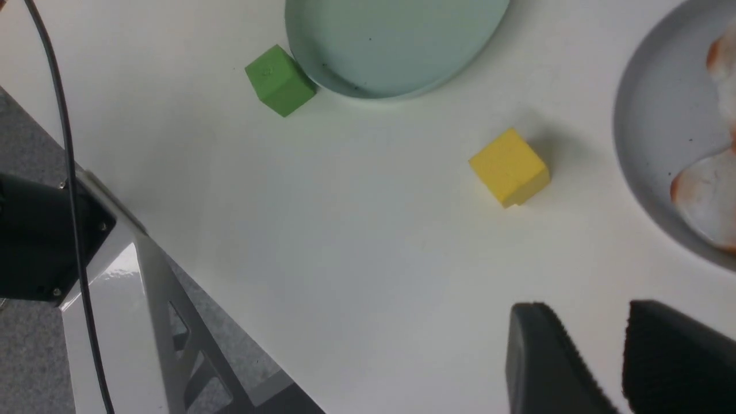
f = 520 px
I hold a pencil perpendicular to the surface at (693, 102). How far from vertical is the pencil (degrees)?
Around 1°.
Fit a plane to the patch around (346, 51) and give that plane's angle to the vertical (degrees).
Around 90°.
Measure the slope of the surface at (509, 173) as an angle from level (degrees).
Around 1°.
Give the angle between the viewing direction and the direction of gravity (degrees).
Around 27°.
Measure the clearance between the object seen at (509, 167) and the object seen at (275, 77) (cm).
Around 15.4 centimetres.
